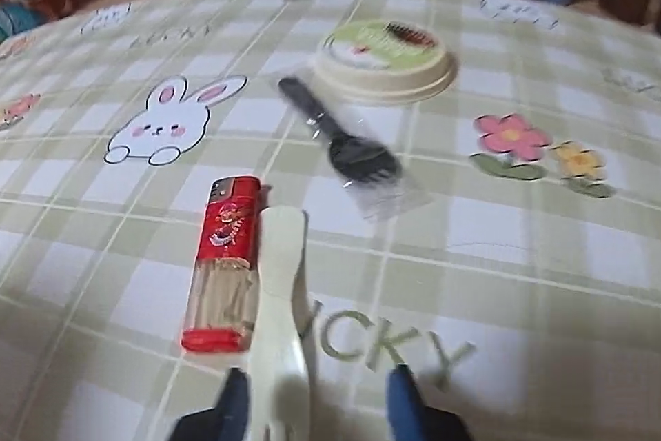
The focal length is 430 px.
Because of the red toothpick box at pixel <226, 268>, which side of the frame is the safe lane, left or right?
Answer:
right
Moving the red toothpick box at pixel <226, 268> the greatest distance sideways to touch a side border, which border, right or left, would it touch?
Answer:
right
